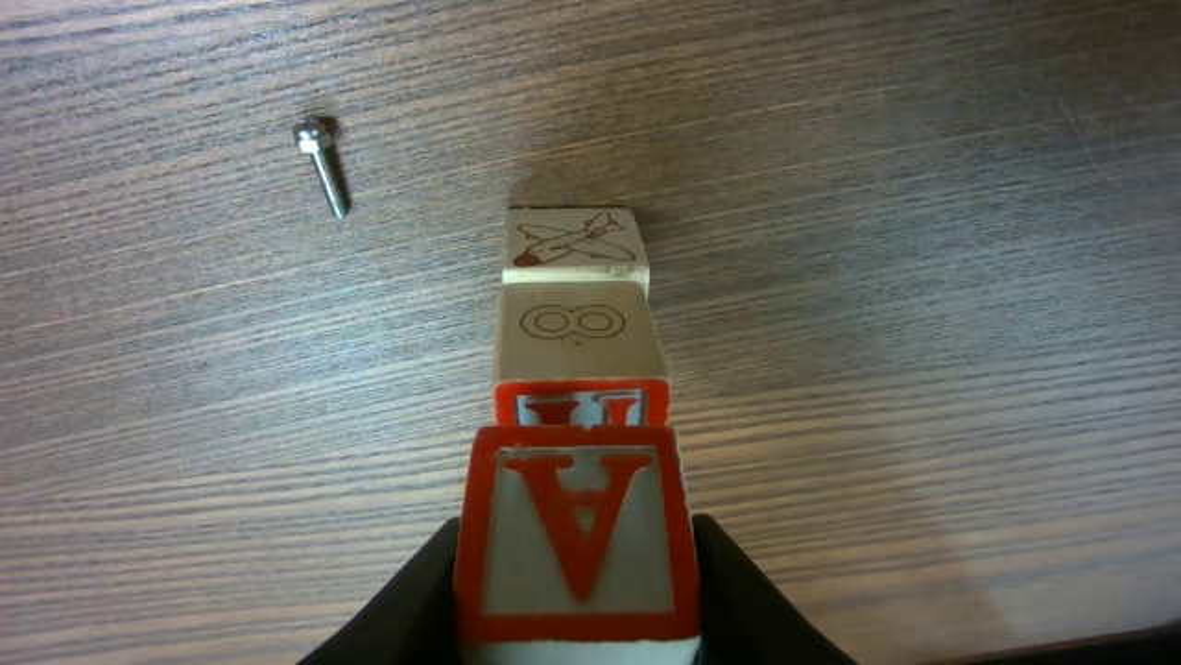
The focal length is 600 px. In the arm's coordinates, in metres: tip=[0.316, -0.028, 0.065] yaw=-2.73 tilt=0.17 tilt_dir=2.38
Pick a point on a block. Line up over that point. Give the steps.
Block: pixel (576, 556)
Spot straight below the gripper: (568, 289)
Gap right in the image ≈ -0.002 m
Gap up in the image ≈ 0.016 m (measured in the arm's xy plane; from this camera angle, the point appears below the landing spot)
Image right, in the arm's axes = (cos(yaw), sin(yaw)) = (cos(-2.73), sin(-2.73)) = (-0.916, -0.400)
Image up, in the arm's axes = (-sin(yaw), cos(yaw)) = (0.400, -0.916)
Move = gap right × image right + gap up × image up = -0.002 × (-0.916, -0.400) + 0.016 × (0.400, -0.916) = (0.008, -0.014) m
Goal = tip + move = (0.316, -0.028) + (0.008, -0.014) = (0.324, -0.042) m
Distance to move = √(0.008² + (-0.014)²) = 0.016 m
Already lined up (within 0.02 m)? 0.016 < 0.02, so yes
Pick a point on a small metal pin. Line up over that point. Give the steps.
Small metal pin: pixel (314, 137)
Spot straight below the gripper: (568, 289)
Gap right in the image ≈ -0.053 m
Gap up in the image ≈ 0.044 m
Image right, in the arm's axes = (cos(yaw), sin(yaw)) = (cos(-2.73), sin(-2.73)) = (-0.916, -0.400)
Image up, in the arm's axes = (-sin(yaw), cos(yaw)) = (0.400, -0.916)
Move = gap right × image right + gap up × image up = -0.053 × (-0.916, -0.400) + 0.044 × (0.400, -0.916) = (0.066, -0.019) m
Goal = tip + move = (0.316, -0.028) + (0.066, -0.019) = (0.382, -0.047) m
Distance to move = √(0.066² + (-0.019)²) = 0.069 m
Already lined up (within 0.02 m)? 0.069 ≥ 0.02, so no
